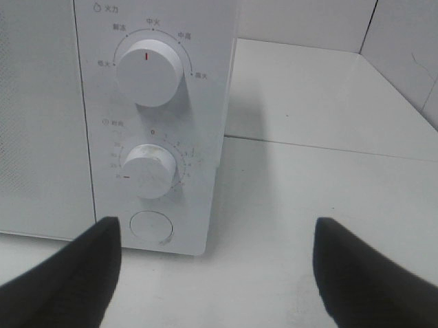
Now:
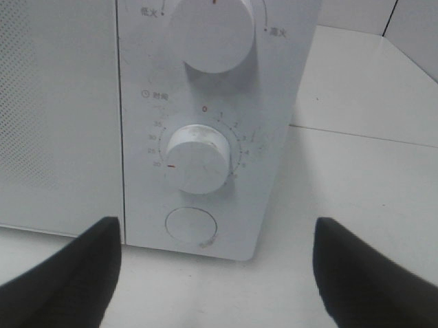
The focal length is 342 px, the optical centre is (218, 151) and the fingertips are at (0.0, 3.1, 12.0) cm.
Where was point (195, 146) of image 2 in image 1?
[143, 160]
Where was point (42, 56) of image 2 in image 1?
[24, 91]
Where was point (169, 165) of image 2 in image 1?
[125, 176]
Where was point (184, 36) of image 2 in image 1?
[127, 81]
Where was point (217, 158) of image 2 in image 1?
[162, 170]
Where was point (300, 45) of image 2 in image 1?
[219, 84]
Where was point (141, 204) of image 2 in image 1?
[109, 209]
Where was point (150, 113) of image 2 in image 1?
[110, 136]
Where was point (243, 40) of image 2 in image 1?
[170, 83]
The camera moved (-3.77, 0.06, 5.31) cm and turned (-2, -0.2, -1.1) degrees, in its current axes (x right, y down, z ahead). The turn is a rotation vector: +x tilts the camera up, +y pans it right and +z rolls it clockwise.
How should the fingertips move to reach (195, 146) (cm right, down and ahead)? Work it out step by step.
Same point in image 1: (143, 160)
Lens distortion: small
Corrected for the turn = (143, 160) rotated by (2, 0.2, 1.1) degrees = (144, 147)
Parallax in x = 144 - 195 = -51 px
Pixels from centre = 144 - 218 = -74 px
Depth = (focal length * move right - pixels from centre * move ahead) / parallax = (342 * (-3.77) - (-74) * 5.31) / (-51) = (-1289.34 - (-392.94)) / (-51) = -896.4 / (-51) = 17.6 cm
Right of the camera = (x - centre x) * depth / focal length = (195 - 218) * 17.6 / 342 = -1.2 cm
Down from the camera = (y - centre y) * depth / focal length = (146 - 151) * 17.6 / 342 = -0.3 cm
Offset = (right, down, depth) - fingertips = (-1.2, -0.3, 17.6) - (0.0, 3.1, 12.0) = (-1.2, -3.4, 5.6) cm
Would closing now pinch that exact spot? no
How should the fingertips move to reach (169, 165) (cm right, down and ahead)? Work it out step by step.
Same point in image 1: (125, 176)
Lens distortion: small
Corrected for the turn = (125, 176) rotated by (2, 0.2, 1.1) degrees = (126, 162)
Parallax in x = 126 - 169 = -43 px
Pixels from centre = 126 - 218 = -92 px
Depth = (focal length * move right - pixels from centre * move ahead) / parallax = (342 * (-3.77) - (-92) * 5.31) / (-43) = (-1289.34 - (-488.52)) / (-43) = -800.82 / (-43) = 18.6 cm
Right of the camera = (x - centre x) * depth / focal length = (169 - 218) * 18.6 / 342 = -2.7 cm
Down from the camera = (y - centre y) * depth / focal length = (165 - 151) * 18.6 / 342 = 0.8 cm
Offset = (right, down, depth) - fingertips = (-2.7, 0.8, 18.6) - (0.0, 3.1, 12.0) = (-2.7, -2.3, 6.6) cm
Would closing now pinch that exact spot? no
